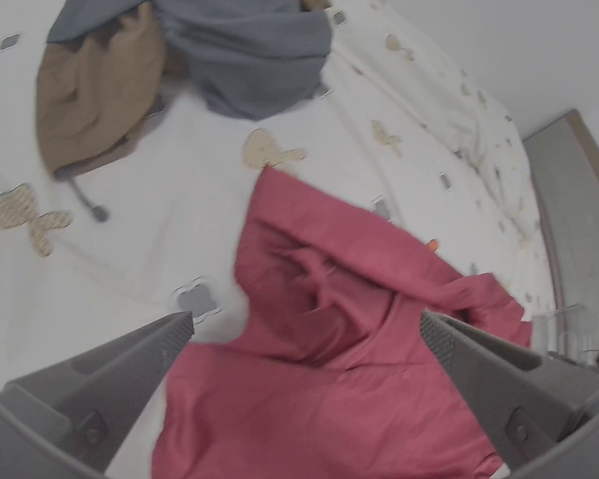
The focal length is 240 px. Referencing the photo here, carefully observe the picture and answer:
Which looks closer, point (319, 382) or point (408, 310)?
point (319, 382)

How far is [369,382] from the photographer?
9.78 inches

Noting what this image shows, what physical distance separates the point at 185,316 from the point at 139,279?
0.126m

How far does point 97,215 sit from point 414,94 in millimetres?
614

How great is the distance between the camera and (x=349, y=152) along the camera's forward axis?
1.118 feet

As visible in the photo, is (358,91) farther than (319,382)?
Yes

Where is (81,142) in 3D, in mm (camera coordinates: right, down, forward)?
(-208, -82, 168)

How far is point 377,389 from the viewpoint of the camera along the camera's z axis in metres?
0.252

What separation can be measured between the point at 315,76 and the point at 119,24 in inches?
9.43

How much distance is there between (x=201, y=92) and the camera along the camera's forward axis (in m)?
0.236

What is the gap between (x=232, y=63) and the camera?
192mm

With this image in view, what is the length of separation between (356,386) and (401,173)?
0.330m

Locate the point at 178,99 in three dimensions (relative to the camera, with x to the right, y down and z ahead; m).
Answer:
(-0.144, -0.159, 0.236)

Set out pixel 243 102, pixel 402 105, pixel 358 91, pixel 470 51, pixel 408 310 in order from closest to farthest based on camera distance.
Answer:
pixel 243 102, pixel 408 310, pixel 358 91, pixel 402 105, pixel 470 51

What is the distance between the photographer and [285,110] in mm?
308

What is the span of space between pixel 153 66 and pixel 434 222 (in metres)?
0.462

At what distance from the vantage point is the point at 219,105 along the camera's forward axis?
251mm

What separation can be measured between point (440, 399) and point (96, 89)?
567mm

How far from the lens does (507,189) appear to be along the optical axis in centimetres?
54.2

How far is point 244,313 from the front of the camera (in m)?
0.218

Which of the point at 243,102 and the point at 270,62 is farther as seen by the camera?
the point at 243,102

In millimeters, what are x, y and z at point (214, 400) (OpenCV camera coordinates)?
(-66, 130, 174)

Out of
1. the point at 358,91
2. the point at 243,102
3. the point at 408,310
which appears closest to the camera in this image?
the point at 243,102
